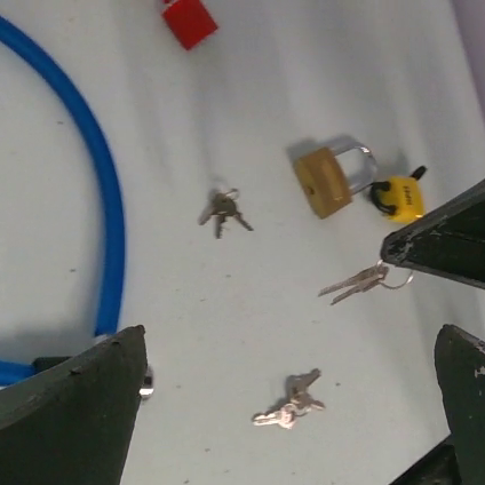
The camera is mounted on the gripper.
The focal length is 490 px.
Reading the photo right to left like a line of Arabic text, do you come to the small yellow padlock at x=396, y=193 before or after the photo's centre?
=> before
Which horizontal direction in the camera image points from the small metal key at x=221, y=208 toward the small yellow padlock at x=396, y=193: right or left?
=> right
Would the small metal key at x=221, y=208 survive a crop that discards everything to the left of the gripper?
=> no
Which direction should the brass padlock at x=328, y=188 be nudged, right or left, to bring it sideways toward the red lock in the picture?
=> left
